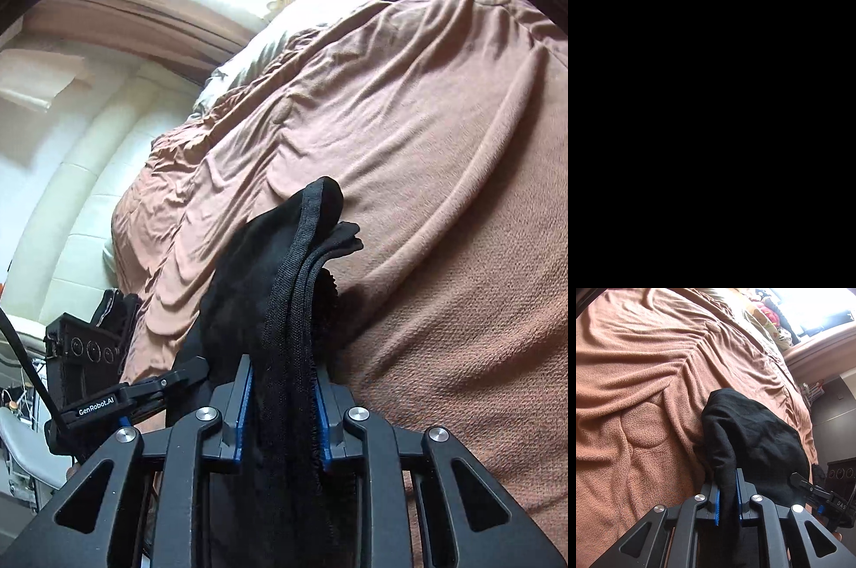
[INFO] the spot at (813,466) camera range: 0.486m
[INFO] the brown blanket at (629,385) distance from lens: 0.115m
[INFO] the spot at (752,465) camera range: 0.126m
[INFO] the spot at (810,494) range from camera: 0.143m
